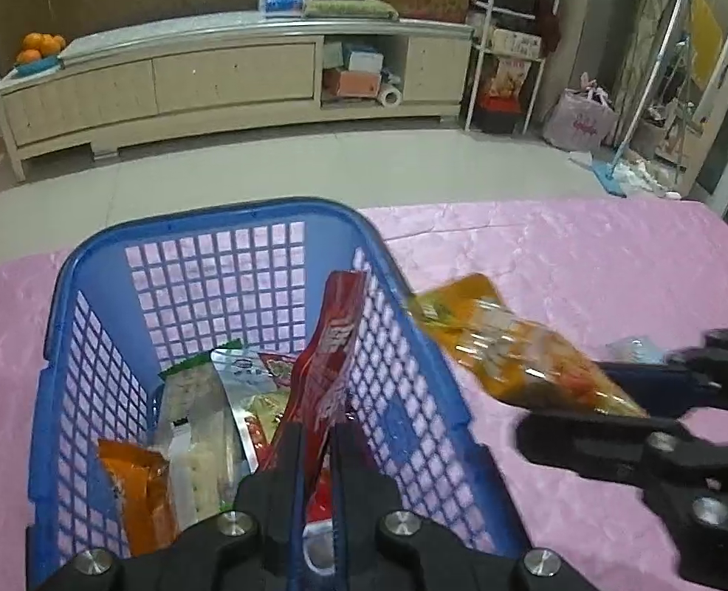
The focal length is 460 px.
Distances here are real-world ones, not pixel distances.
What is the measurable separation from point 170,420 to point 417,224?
0.32m

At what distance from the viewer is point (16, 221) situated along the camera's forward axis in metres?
1.07

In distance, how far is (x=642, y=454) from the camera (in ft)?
0.30

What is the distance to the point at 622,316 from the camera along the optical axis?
1.352 feet

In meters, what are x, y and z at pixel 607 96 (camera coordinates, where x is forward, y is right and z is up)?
(1.587, 1.048, 0.843)

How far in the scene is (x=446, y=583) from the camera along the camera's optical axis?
0.06 metres

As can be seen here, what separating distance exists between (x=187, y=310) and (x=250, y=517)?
0.23 meters

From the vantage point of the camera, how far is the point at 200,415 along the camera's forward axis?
0.26 m

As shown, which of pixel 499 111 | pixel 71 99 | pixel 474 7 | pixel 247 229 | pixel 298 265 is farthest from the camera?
pixel 499 111

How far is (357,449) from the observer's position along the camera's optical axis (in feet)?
0.34

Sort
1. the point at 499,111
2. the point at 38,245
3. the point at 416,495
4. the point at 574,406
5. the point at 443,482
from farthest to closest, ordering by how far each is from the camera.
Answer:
the point at 499,111, the point at 38,245, the point at 416,495, the point at 443,482, the point at 574,406

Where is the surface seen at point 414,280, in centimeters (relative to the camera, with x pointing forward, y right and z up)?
(40.8, 4.6, 1.4)

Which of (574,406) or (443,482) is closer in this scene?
(574,406)

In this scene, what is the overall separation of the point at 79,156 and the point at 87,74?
13.95 inches

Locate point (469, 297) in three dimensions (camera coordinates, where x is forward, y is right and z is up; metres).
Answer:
(0.154, 0.037, -0.001)

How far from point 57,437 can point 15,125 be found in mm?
1519

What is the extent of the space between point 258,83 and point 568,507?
4.772 feet

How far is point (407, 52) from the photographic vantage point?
144.1 cm

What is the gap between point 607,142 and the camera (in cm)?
174.9

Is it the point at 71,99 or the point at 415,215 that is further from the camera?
the point at 71,99

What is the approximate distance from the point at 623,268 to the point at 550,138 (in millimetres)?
1491

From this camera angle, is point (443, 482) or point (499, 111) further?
point (499, 111)

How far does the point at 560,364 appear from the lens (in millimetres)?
124
